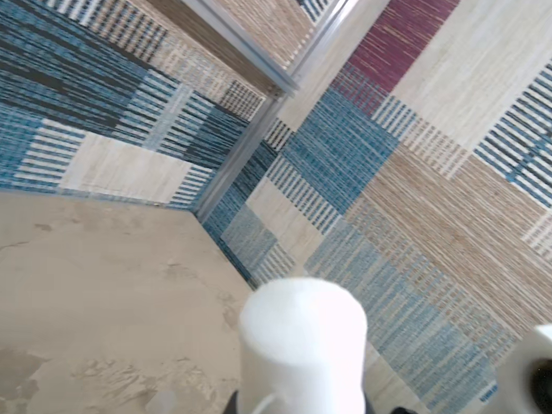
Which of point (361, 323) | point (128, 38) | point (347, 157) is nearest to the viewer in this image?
point (361, 323)

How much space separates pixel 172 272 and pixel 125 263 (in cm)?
8.9

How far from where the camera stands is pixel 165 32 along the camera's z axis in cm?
60.1

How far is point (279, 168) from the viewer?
0.861 meters

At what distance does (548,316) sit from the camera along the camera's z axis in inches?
22.67

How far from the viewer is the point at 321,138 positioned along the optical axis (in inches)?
31.92

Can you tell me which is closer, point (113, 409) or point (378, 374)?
point (113, 409)

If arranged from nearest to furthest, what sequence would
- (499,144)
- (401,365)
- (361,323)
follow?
(361,323)
(499,144)
(401,365)

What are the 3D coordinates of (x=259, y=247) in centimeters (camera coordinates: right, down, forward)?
(-3.9, 9.2, 87.3)

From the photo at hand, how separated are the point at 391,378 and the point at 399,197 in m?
0.342

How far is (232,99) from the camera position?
795mm

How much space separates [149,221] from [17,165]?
0.232 meters

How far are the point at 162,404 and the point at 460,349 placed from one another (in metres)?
0.521

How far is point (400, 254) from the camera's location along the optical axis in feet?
2.313

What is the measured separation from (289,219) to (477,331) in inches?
17.31

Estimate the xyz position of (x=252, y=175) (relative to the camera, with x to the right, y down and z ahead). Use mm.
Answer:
(-58, -75, 898)

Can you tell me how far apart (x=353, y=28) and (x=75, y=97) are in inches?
22.59

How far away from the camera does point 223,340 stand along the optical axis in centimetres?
59.8

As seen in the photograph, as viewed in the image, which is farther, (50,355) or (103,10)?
(103,10)

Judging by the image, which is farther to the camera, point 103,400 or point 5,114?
point 5,114

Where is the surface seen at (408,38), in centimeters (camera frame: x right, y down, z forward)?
(27.8, -33.1, 72.7)

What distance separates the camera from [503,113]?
0.630 m

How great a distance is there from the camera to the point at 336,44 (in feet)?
2.653
